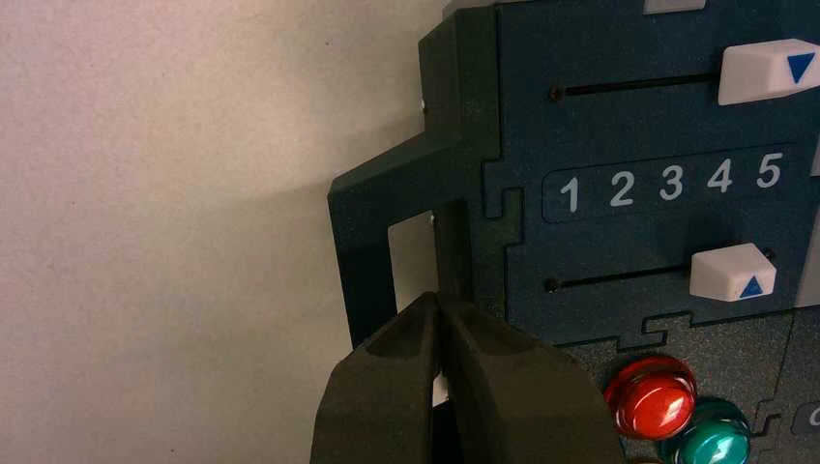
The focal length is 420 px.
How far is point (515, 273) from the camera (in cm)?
11.9
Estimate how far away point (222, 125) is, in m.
0.179
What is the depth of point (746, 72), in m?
0.100
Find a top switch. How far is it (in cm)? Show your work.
Position in the image: (770, 68)
Opposite edges: (764, 43), (772, 97)
Span in pixels = √((772 - 764)² + (97 - 43)²) = 55 px
Physical span ≈ 1.3 cm
Depth = focal length × physical span / span in pixels = 420 × 1.3 / 55 = 9.9 cm
